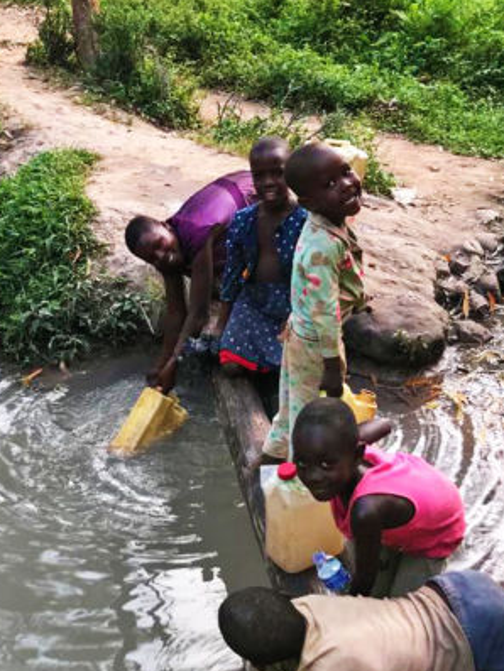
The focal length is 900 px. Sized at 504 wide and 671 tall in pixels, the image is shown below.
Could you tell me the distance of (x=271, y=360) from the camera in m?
4.07

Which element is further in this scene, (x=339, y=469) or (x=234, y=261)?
(x=234, y=261)

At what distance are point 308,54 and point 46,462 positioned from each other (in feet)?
23.8

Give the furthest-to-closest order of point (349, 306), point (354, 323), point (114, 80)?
point (114, 80)
point (354, 323)
point (349, 306)

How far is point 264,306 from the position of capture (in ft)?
13.2

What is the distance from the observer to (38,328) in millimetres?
5453

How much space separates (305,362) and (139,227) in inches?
52.2

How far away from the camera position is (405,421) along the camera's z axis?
4.64m

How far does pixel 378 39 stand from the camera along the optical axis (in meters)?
11.2

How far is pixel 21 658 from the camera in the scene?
318cm

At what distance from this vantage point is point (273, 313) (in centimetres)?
401

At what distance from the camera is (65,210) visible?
245 inches

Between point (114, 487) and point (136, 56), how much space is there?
6705 mm

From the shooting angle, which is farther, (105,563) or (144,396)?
(144,396)

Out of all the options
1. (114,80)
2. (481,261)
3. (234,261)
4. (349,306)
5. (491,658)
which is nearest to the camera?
(491,658)

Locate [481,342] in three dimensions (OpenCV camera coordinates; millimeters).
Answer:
(1375, 45, 5450)

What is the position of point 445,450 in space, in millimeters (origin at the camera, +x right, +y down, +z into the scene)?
(938, 560, 4358)

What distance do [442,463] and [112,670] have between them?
1879 millimetres

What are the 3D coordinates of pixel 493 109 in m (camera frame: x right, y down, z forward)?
(2.54, -2.38, 9.74)

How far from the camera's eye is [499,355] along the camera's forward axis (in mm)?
5275

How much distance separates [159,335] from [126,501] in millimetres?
1603

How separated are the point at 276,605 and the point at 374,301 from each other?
320 cm
